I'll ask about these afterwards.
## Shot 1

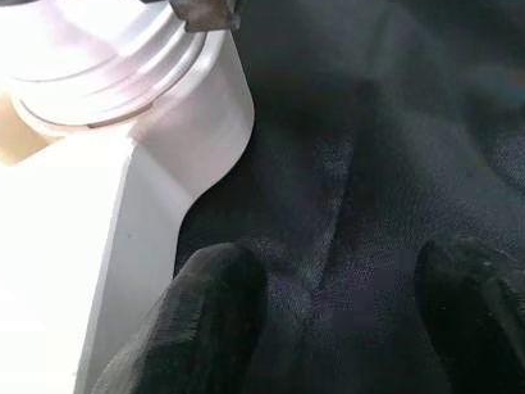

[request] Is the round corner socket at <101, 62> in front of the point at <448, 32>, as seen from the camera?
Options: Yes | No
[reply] Yes
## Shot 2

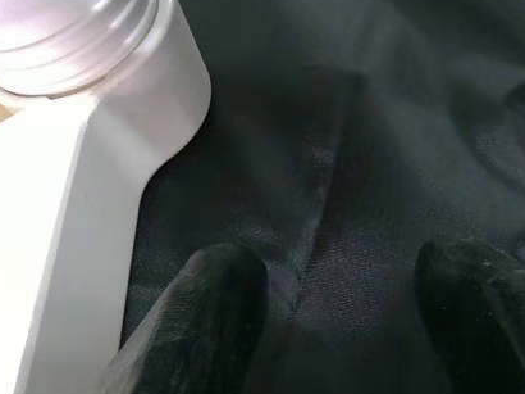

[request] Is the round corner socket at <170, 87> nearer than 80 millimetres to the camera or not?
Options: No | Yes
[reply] No
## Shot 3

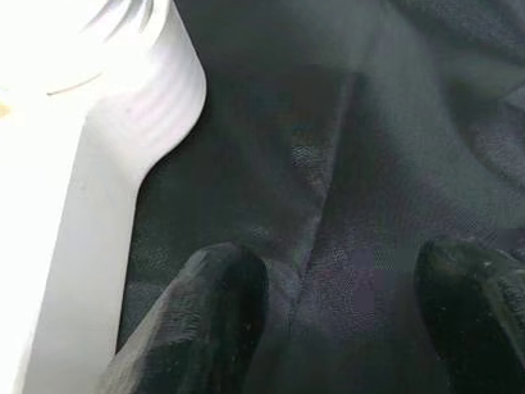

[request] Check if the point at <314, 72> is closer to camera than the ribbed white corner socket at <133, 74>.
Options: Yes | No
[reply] No
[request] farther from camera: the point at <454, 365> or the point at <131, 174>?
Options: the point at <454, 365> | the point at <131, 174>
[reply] the point at <131, 174>
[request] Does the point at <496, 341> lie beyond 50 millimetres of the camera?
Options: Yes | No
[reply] Yes
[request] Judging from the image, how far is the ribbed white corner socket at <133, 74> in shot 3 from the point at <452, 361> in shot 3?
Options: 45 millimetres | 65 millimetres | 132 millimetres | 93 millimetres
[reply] 93 millimetres
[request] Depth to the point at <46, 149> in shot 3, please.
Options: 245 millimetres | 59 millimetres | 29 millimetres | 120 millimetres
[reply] 120 millimetres
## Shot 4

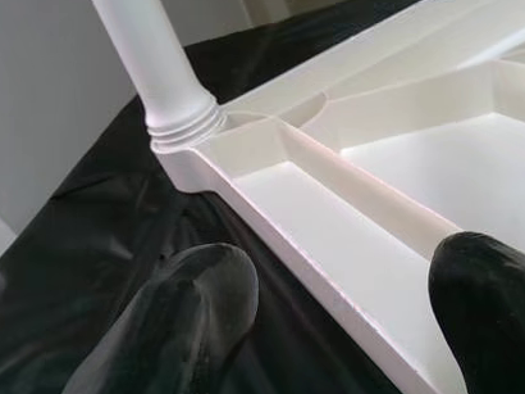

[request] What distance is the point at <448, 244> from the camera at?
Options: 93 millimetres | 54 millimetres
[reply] 93 millimetres
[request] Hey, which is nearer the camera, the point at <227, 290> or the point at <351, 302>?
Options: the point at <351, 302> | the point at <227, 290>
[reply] the point at <227, 290>
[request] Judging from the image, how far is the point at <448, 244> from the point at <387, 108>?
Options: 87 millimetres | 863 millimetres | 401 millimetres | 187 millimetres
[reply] 187 millimetres
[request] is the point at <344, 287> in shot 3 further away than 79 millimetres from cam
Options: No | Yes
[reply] Yes
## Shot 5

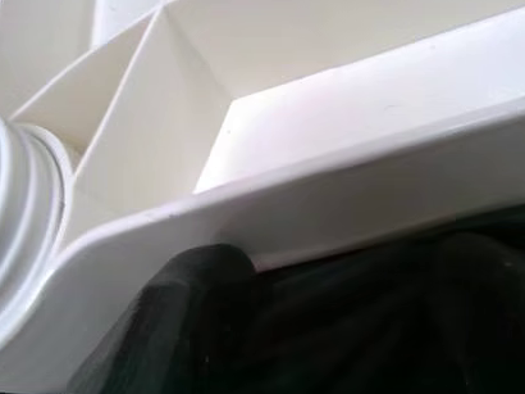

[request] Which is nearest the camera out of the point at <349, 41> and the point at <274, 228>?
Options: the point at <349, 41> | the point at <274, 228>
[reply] the point at <274, 228>
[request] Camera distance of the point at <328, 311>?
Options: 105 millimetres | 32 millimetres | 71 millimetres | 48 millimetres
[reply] 105 millimetres
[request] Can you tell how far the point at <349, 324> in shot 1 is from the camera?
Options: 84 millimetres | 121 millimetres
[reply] 121 millimetres
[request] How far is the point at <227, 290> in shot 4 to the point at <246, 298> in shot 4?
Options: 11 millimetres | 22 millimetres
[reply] 11 millimetres
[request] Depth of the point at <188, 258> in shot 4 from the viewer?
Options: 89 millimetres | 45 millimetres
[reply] 89 millimetres
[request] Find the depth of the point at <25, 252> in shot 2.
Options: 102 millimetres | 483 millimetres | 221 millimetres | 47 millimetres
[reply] 102 millimetres
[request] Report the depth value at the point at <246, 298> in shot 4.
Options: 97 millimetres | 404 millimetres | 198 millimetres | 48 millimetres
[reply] 97 millimetres
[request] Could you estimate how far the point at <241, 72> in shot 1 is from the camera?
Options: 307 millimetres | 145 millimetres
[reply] 145 millimetres
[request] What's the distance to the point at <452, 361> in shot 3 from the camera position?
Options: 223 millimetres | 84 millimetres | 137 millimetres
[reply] 84 millimetres
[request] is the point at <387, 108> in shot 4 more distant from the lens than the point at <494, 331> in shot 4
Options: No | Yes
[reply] Yes
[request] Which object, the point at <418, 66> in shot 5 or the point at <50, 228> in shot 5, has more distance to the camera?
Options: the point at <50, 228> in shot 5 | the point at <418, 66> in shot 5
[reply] the point at <418, 66> in shot 5
